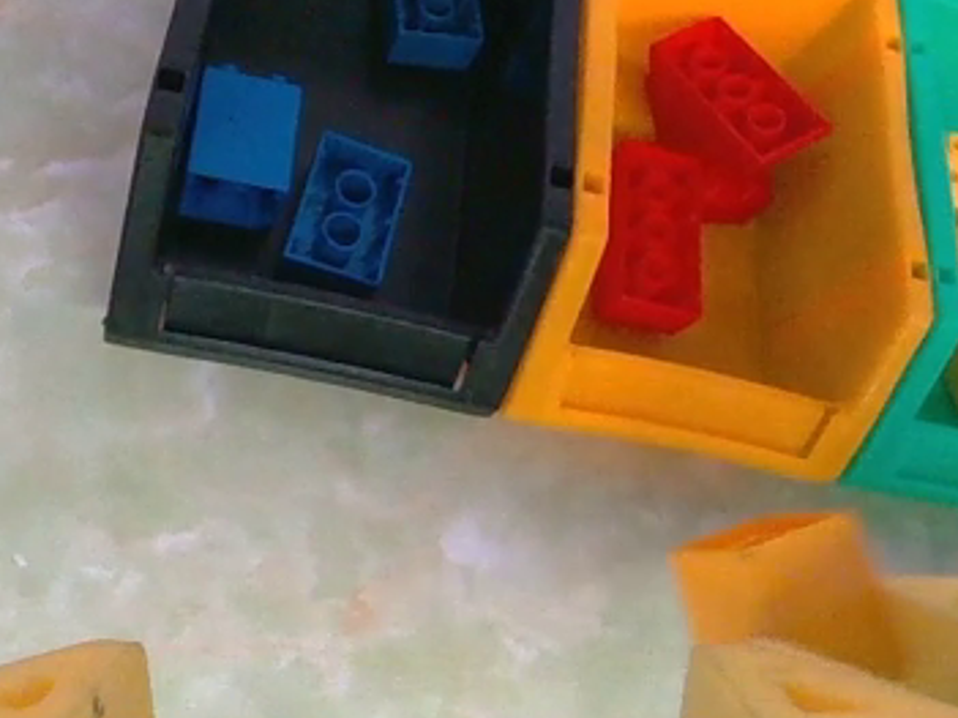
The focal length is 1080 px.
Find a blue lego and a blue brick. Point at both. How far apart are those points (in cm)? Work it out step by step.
Blue lego: pixel (249, 116), depth ≈ 33.6 cm
Blue brick: pixel (353, 197), depth ≈ 35.6 cm
Difference in the image plane ≈ 4.0 cm
Depth difference = 35.6 − 33.6 = 2.0 cm
Distance = √(difference in the image plane² + depth difference²) = √(4.0² + 2.0²) = 4.5 cm
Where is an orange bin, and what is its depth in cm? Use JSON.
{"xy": [806, 296], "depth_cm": 37.8}
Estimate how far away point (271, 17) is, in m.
0.391
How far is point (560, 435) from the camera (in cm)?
36.6
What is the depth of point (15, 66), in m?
0.357
